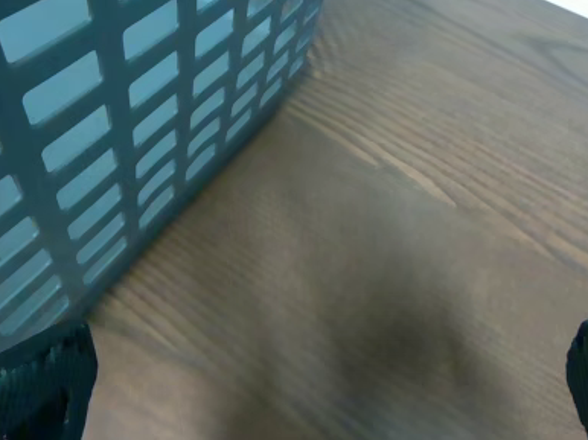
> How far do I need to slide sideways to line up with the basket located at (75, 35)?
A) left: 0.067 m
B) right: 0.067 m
A)
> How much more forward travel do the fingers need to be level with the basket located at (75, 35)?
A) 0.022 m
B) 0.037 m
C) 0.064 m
C)
